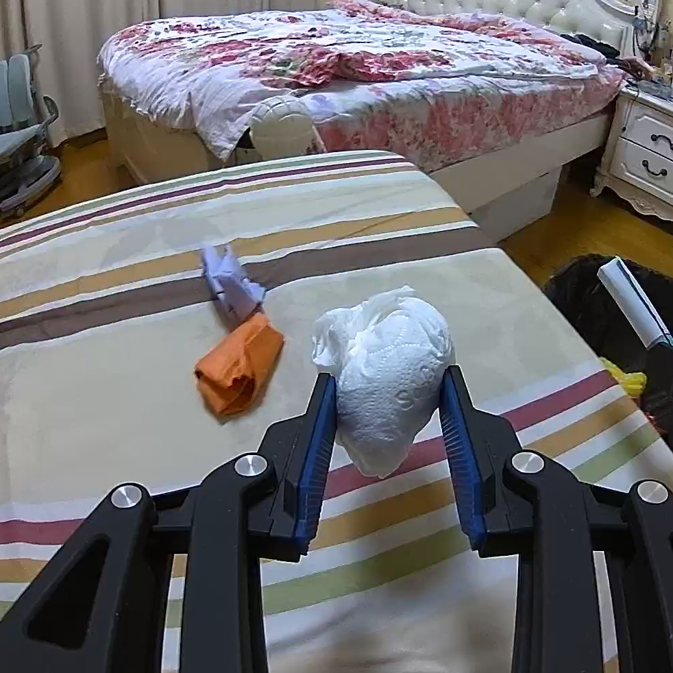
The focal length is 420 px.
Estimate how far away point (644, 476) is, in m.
0.16
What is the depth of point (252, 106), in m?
0.58
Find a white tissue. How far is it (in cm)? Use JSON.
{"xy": [387, 351], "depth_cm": 11.3}
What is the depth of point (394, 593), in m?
0.12
